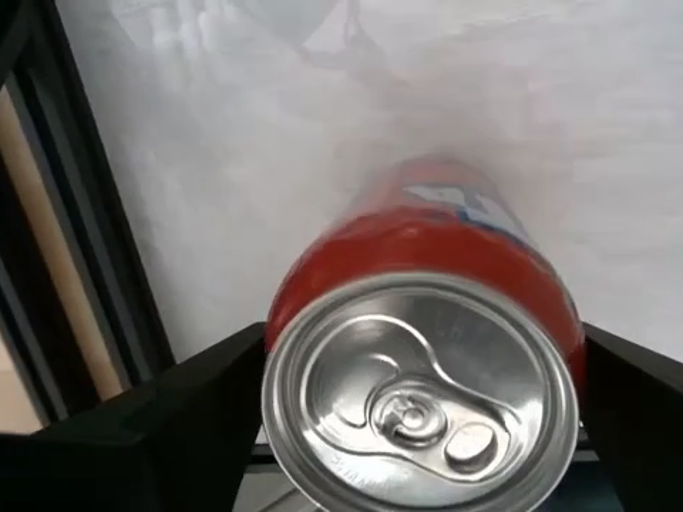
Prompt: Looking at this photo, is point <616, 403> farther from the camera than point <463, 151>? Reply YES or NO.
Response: NO

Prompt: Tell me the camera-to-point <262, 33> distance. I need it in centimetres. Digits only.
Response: 18.3

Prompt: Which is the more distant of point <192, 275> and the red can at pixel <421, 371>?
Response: point <192, 275>

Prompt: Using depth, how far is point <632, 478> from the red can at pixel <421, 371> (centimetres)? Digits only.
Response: 4.3

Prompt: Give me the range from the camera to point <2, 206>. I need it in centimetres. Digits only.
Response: 22.7

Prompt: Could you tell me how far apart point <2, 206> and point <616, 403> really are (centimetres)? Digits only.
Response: 26.1

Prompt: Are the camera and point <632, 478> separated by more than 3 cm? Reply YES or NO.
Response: YES

